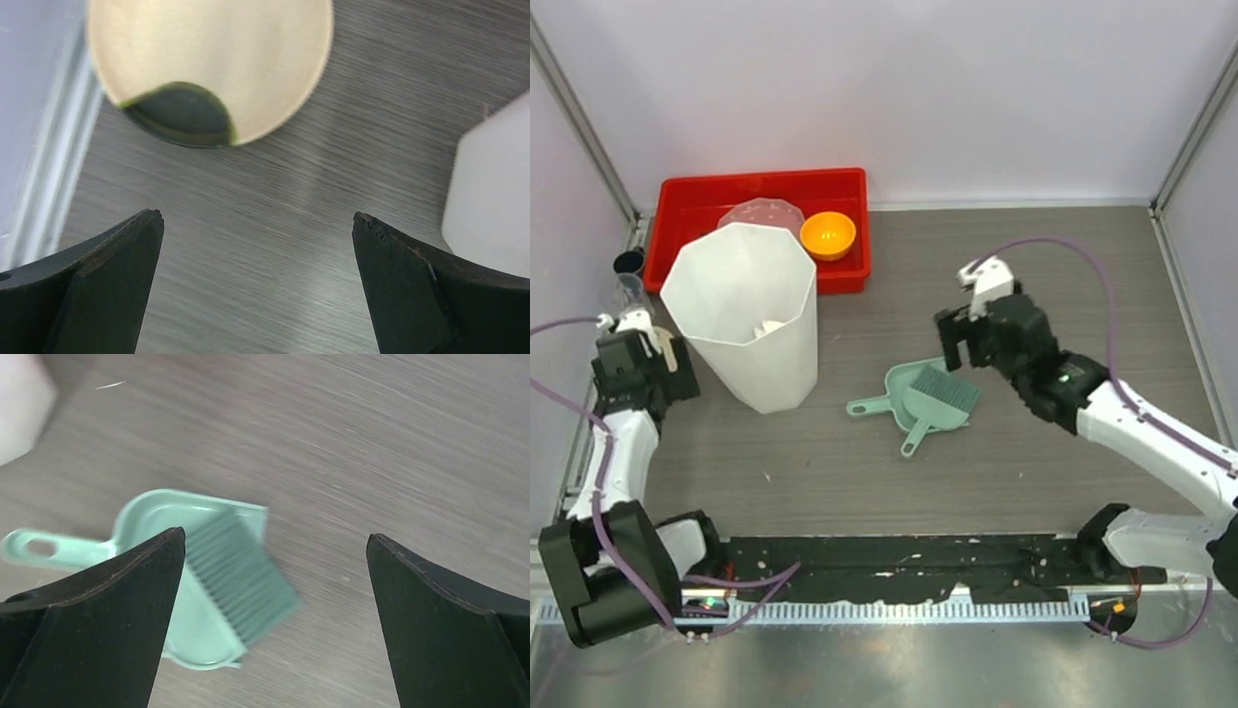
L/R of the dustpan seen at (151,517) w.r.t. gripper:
Left.
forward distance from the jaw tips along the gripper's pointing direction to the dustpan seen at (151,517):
11.1cm.
